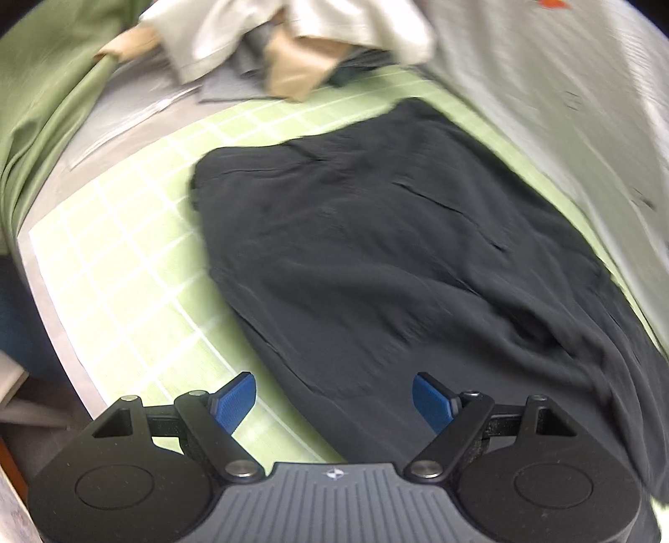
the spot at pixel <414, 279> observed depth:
9.2 inches.
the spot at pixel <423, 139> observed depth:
12.2 inches.
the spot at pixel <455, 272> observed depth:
9.7 inches.
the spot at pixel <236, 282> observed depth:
8.0 inches.
